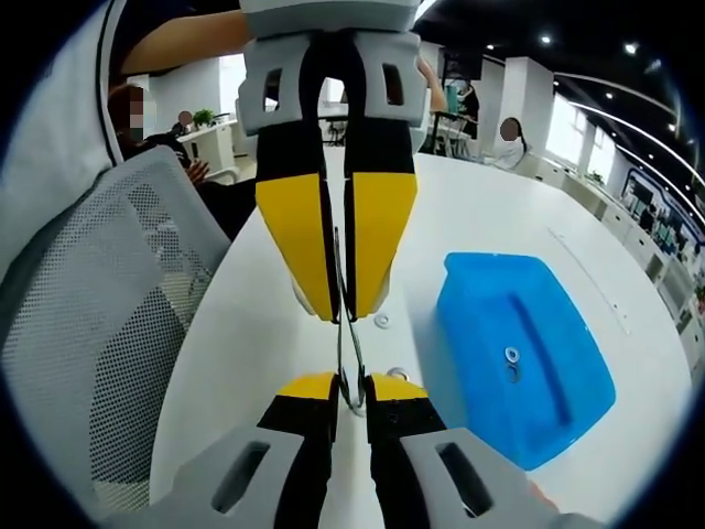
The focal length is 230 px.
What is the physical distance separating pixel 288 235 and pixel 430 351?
151 millimetres

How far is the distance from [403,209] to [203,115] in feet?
12.945

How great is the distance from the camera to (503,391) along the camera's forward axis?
0.095 meters

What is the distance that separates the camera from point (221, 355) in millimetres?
154

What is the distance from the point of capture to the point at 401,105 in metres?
0.068

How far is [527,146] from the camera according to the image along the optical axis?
4.972 feet

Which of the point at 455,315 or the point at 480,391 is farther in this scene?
the point at 455,315

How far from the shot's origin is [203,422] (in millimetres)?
110

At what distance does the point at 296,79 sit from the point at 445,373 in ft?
0.649

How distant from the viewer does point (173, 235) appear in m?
0.203

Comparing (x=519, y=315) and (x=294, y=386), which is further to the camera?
(x=519, y=315)

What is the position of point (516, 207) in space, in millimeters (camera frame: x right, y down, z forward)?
(363, -140, 423)

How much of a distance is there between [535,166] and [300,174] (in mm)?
4120

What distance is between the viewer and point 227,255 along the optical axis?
247 mm

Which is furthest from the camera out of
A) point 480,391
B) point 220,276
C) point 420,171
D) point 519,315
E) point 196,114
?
point 196,114

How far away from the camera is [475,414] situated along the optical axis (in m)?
0.119

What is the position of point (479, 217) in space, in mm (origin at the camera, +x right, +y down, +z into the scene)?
(216, -90, 357)
